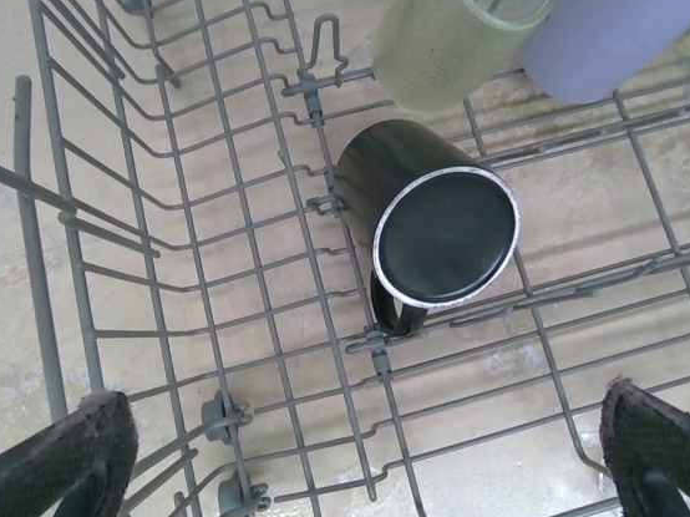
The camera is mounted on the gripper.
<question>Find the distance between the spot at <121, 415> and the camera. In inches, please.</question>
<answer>Roughly 3.6 in.</answer>
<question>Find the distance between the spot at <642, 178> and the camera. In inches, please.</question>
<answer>Roughly 14.5 in.</answer>
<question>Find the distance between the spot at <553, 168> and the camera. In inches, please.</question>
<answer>Roughly 14.7 in.</answer>
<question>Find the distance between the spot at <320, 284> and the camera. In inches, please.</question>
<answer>Roughly 11.3 in.</answer>
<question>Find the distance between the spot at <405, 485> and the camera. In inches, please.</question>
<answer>Roughly 13.3 in.</answer>
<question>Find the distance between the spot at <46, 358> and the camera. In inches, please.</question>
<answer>Roughly 6.2 in.</answer>
